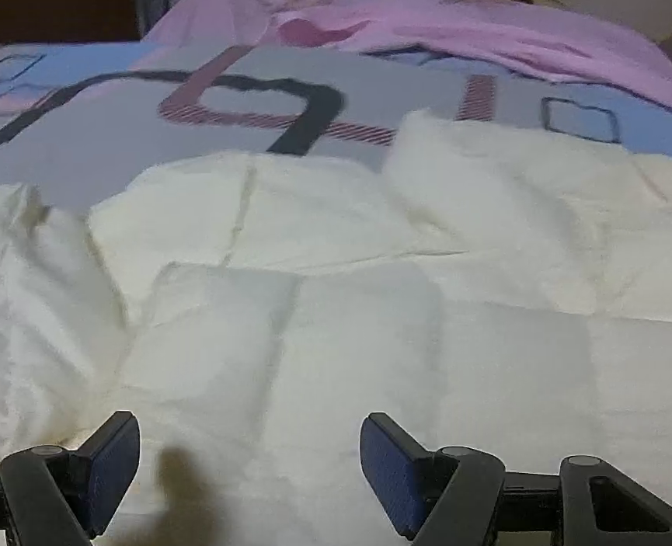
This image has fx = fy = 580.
The cream quilted garment at (291, 308) lies at roughly 234 mm from the camera.
The pink blanket at (408, 21) and the spot at (521, 147) sit about 398 mm from each other.
The camera sees the pink blanket at (408, 21) at a depth of 632 mm.
Between the bed at (97, 99) and the spot at (114, 235), the one that lies farther from the camera is the bed at (97, 99).
The camera's distance to the spot at (268, 456) comes out to 184 mm.
The spot at (207, 29) sits deeper in the scene than the spot at (478, 17), by 317 mm.
The depth at the spot at (622, 294) is 247 mm.
The depth at the spot at (521, 147) is 303 mm.
